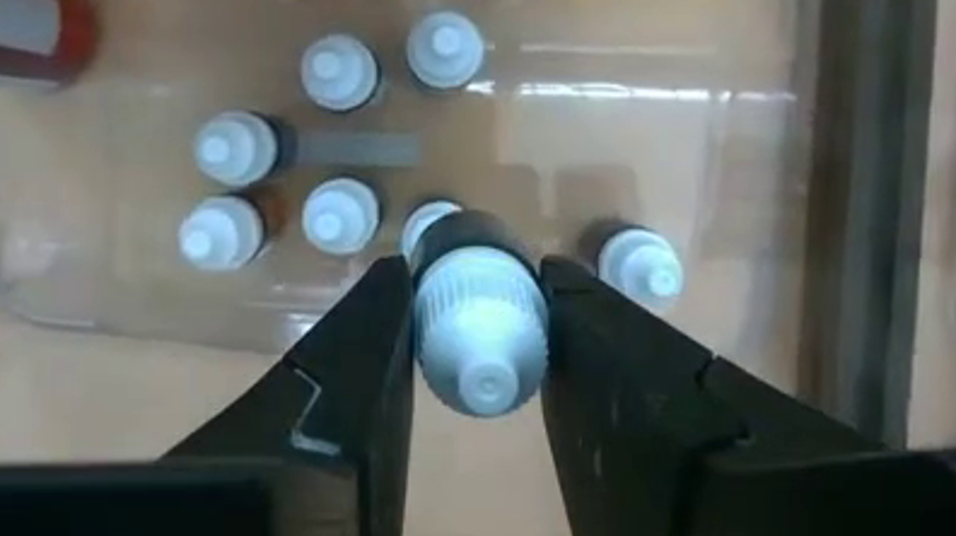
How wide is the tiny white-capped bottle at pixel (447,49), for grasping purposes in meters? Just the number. 0.017
